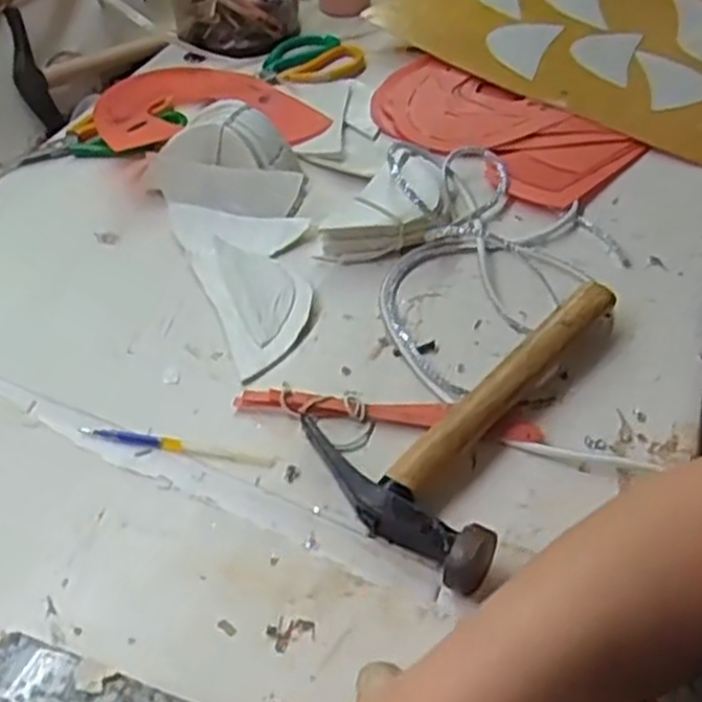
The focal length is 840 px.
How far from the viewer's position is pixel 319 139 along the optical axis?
2.491 ft

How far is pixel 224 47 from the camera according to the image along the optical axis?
2.947 feet

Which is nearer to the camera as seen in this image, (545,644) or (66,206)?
(545,644)

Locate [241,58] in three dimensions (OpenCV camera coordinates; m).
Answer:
(-0.121, -0.323, 0.896)

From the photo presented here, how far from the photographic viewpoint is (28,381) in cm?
55.9

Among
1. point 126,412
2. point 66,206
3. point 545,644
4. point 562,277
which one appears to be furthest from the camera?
point 66,206

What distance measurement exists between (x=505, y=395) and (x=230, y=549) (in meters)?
0.188

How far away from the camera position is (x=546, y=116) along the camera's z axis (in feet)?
2.565

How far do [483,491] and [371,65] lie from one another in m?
0.565

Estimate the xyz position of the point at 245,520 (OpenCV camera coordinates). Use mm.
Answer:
(-60, 95, 480)

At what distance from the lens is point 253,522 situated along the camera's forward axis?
0.480 m

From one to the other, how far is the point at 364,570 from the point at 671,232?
38.5cm

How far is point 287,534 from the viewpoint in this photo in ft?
1.553

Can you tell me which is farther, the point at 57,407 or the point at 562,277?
the point at 562,277

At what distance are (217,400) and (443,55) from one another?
509mm

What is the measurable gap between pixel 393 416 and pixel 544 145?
348mm

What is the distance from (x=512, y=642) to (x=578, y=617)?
0.028m

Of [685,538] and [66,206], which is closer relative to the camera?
[685,538]

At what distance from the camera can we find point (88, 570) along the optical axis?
45.7 centimetres

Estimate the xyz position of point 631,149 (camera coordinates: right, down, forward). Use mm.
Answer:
(254, -183, 756)

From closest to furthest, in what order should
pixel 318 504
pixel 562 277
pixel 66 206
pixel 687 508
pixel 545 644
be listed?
1. pixel 545 644
2. pixel 687 508
3. pixel 318 504
4. pixel 562 277
5. pixel 66 206

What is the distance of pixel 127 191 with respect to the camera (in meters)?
0.703

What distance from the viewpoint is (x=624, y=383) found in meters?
0.557
